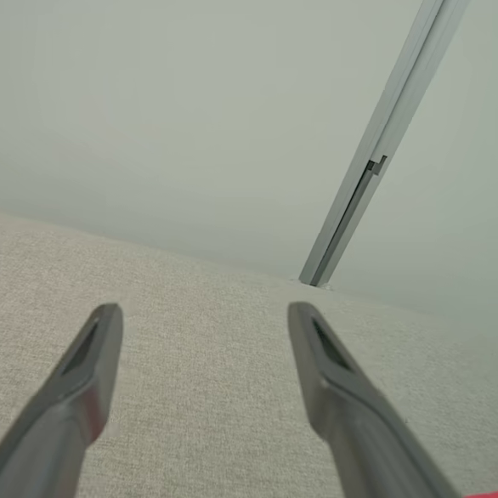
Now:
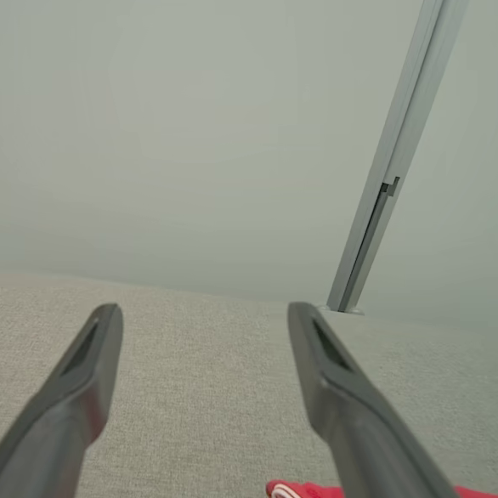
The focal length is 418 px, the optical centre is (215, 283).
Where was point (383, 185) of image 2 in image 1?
[369, 163]
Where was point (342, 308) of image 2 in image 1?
[315, 281]
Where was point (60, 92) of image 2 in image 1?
[39, 18]
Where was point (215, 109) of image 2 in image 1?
[206, 59]
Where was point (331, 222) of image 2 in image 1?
[313, 194]
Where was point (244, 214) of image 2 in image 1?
[225, 176]
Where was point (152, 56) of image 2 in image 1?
out of view
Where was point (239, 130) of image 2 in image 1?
[229, 85]
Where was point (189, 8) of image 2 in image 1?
out of view
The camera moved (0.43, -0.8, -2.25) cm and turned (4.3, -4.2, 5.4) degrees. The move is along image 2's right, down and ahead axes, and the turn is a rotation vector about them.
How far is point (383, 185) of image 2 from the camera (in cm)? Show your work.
In image 1: (369, 163)
Lens distortion: small
Corrected for the turn = (369, 163) rotated by (-4.3, 4.2, -5.4) degrees = (390, 178)
Shift in x = 390 - 383 = 7 px, too small to triangulate
Depth ≈ 74.0 cm
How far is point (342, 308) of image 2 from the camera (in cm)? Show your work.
In image 1: (315, 281)
Lens distortion: small
Corrected for the turn = (315, 281) rotated by (-4.3, 4.2, -5.4) degrees = (349, 302)
Shift in x = 349 - 342 = 7 px, too small to triangulate
Depth ≈ 83.1 cm
